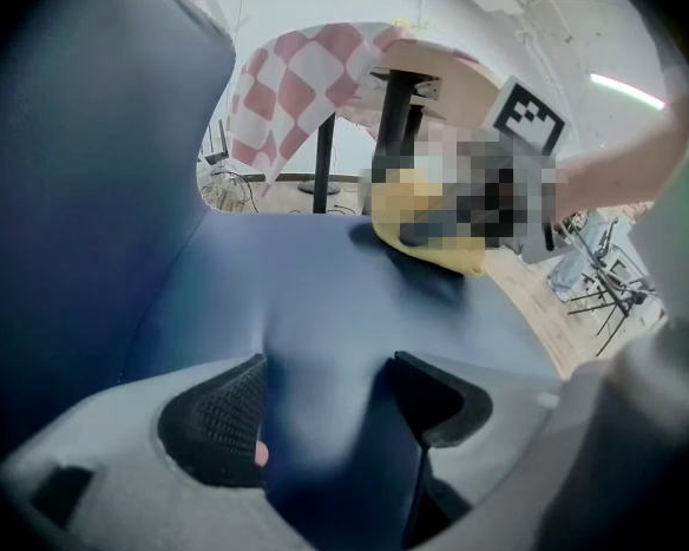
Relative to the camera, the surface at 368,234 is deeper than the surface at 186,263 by 8.9 centimeters.
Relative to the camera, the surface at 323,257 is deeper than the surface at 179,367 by 9.9 centimeters.
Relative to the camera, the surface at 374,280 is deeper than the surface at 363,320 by 3.4 centimeters.
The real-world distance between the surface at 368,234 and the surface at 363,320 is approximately 13.0 centimeters.
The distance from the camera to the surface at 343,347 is 11.9 centimeters.
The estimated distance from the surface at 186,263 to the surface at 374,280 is 18.9 centimeters.
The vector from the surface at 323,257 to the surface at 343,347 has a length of 9.6 centimeters.
